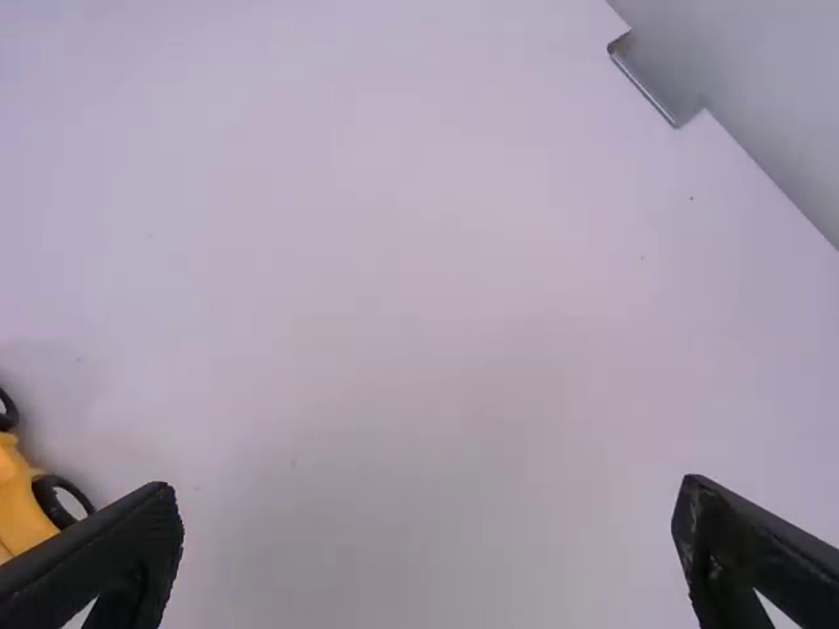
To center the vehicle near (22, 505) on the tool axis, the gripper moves 12.2 cm to the left and 4.5 cm down.
